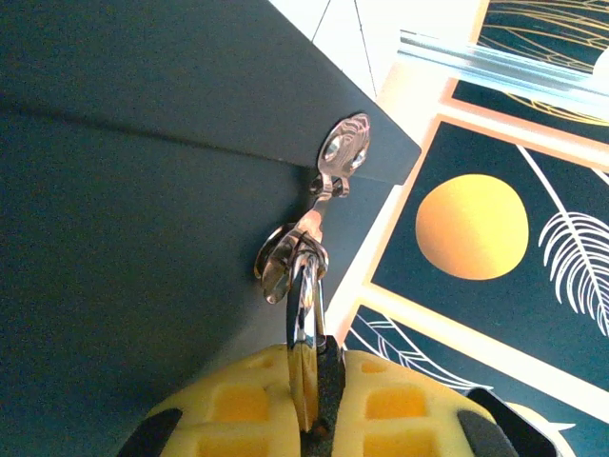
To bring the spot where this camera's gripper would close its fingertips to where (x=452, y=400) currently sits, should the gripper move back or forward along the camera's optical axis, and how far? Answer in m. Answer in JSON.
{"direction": "back", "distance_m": 0.027}

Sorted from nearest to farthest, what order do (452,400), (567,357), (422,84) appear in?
1. (452,400)
2. (567,357)
3. (422,84)

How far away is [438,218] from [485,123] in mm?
179

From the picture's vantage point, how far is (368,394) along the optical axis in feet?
0.23

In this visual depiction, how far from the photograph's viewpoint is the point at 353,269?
2.206 feet

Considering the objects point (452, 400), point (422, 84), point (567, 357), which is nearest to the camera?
point (452, 400)

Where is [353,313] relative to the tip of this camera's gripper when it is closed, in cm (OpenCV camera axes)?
(8.8, 11.3, 57.3)

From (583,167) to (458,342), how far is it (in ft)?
1.12

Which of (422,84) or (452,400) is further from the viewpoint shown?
(422,84)

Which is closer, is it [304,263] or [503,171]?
[304,263]

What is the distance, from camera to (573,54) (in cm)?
53.6

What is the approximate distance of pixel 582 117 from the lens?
23.44 inches

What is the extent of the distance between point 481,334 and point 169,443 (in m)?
0.65

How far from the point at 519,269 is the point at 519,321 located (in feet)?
0.27

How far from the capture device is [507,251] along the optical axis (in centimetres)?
60.9

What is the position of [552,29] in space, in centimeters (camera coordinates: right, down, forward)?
(33.7, -27.2, 50.3)

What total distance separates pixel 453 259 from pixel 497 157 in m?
0.18

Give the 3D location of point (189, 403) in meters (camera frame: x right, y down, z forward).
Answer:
(-0.020, 0.030, 0.065)

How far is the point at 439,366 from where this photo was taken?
62.3cm

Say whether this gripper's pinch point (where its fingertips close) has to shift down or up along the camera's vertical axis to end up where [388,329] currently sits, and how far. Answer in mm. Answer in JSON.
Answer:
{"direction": "down", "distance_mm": 137}

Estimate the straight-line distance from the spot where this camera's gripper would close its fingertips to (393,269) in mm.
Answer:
583

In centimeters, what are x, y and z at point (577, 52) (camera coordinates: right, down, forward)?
(38.9, -25.2, 52.8)

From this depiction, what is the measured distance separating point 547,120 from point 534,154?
0.06 meters

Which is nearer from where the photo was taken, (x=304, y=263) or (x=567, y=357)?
(x=304, y=263)

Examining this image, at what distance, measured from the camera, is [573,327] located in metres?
0.58

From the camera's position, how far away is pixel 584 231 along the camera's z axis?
0.58 meters

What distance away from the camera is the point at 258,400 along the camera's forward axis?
0.07 meters
